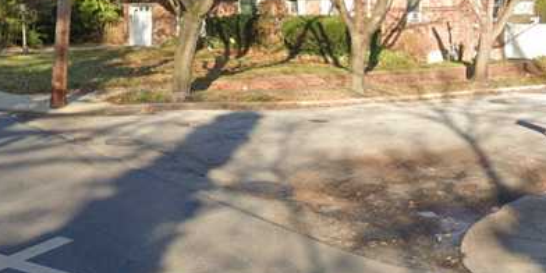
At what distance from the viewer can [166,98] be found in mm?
22075

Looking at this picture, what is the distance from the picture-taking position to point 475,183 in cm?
1305

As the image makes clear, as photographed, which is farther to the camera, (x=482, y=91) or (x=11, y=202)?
(x=482, y=91)

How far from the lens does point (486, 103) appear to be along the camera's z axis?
23.9 m

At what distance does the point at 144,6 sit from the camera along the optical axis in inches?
1671

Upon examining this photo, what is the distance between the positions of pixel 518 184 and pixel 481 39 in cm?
1690

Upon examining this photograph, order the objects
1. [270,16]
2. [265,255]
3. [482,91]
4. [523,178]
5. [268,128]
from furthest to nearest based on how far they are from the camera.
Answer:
1. [270,16]
2. [482,91]
3. [268,128]
4. [523,178]
5. [265,255]

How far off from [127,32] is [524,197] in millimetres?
34694

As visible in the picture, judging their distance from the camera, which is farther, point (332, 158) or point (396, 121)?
point (396, 121)

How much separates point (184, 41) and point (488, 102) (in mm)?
8799

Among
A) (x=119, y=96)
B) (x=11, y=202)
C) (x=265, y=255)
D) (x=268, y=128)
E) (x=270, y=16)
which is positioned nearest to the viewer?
(x=265, y=255)

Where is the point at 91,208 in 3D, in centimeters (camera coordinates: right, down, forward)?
(-224, 88, 1079)

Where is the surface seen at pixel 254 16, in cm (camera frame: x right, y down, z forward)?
(-77, -491, 3505)

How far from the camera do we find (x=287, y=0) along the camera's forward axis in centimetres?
3608

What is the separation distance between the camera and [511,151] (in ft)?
51.3

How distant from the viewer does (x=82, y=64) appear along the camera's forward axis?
101 feet

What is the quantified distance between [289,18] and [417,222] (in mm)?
23055

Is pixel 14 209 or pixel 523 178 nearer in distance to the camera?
pixel 14 209

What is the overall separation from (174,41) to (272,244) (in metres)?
30.5

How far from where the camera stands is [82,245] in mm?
9058

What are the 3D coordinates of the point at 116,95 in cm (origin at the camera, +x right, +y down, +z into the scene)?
(-404, -107, 2244)

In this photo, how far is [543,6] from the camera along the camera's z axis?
179ft

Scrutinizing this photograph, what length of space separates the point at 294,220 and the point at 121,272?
3039 mm
